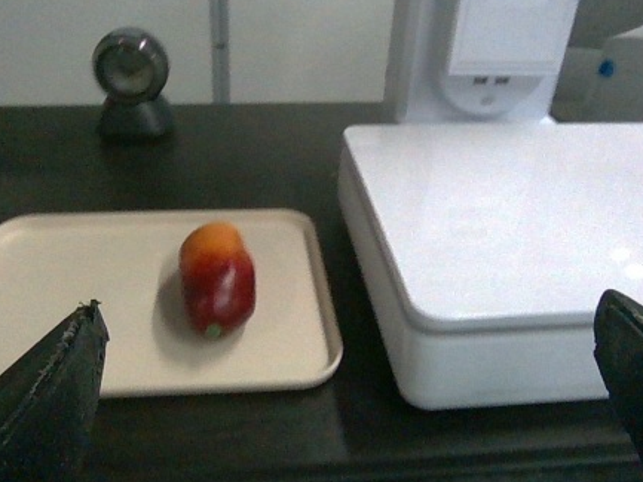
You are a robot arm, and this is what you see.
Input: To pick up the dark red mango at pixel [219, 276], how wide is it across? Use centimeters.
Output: Around 5.4 centimeters, I'd say.
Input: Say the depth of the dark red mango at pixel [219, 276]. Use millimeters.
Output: Roughly 439 millimeters.
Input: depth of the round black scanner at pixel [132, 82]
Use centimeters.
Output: That's 73.5 centimeters.
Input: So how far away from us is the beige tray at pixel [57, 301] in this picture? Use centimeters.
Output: It's about 49.0 centimeters away.
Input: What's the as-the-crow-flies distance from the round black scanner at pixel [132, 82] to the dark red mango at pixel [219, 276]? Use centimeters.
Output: 38.4 centimeters
